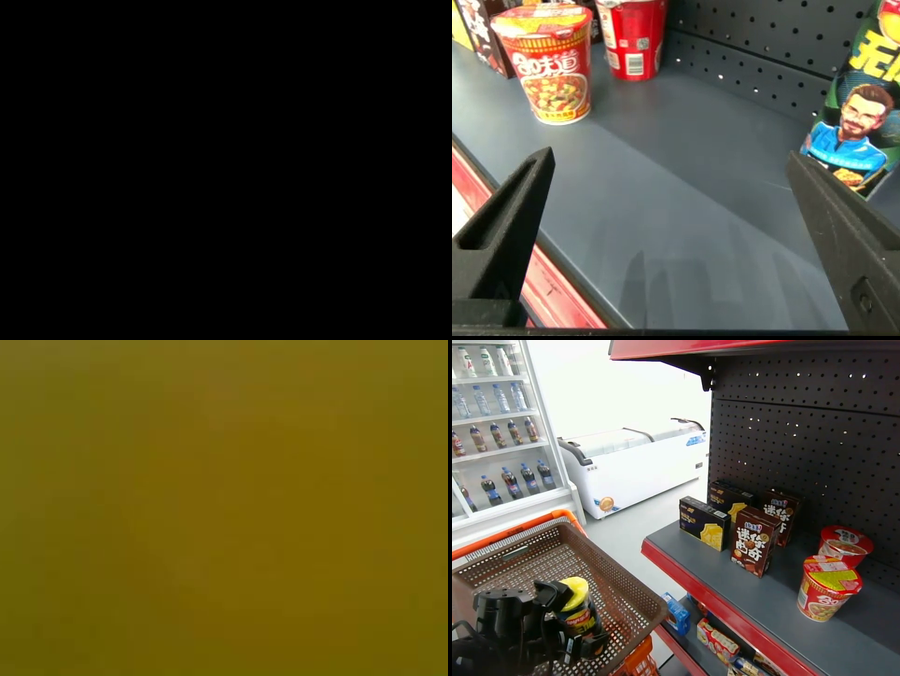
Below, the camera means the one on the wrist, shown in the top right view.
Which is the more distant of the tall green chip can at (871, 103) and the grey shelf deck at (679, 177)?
The grey shelf deck
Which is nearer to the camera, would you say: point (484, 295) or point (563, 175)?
Point (484, 295)
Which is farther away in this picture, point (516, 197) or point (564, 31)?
Point (564, 31)
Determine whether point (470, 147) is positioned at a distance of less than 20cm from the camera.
No
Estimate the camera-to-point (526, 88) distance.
30.4cm
